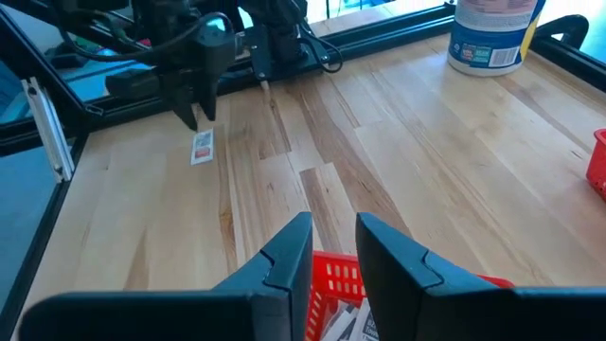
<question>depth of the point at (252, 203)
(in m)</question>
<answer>0.364 m from the camera.</answer>
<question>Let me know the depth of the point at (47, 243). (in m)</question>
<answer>Around 0.369 m.</answer>
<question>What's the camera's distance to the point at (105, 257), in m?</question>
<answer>It's about 0.343 m away.</answer>
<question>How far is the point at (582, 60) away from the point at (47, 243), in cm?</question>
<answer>I'd say 74.1 cm.</answer>
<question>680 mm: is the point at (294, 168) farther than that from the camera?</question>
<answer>No</answer>
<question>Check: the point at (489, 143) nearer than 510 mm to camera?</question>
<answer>Yes</answer>
